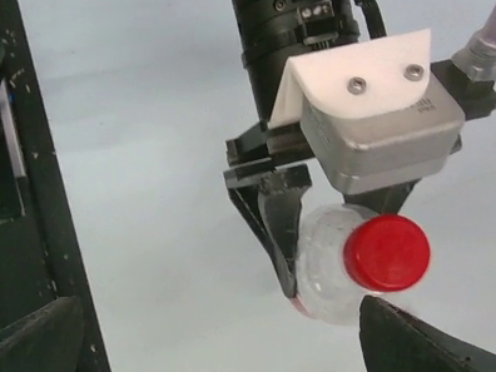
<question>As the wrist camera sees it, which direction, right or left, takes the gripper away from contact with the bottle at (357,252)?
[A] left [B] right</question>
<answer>A</answer>
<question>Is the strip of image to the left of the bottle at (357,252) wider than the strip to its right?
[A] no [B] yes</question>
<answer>B</answer>
